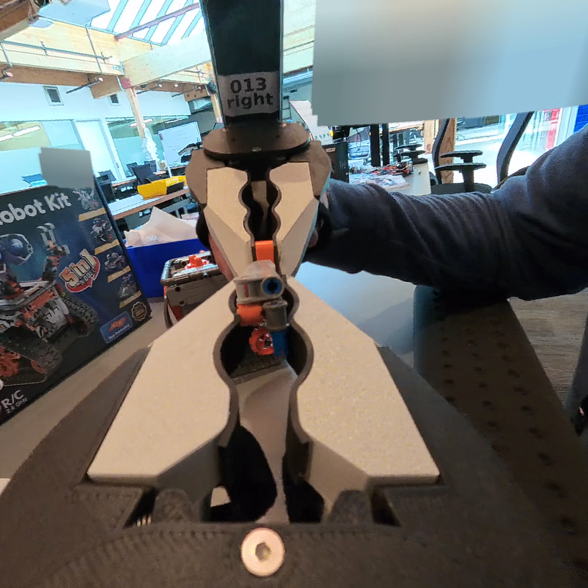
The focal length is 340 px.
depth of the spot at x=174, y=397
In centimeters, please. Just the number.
7.5

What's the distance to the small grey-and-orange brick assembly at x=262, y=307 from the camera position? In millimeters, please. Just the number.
108

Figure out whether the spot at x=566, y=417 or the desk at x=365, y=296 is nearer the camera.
spot at x=566, y=417

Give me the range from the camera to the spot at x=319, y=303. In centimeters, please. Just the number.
11.5

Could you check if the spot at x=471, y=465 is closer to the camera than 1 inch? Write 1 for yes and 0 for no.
0

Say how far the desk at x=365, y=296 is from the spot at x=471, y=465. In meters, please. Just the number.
0.451

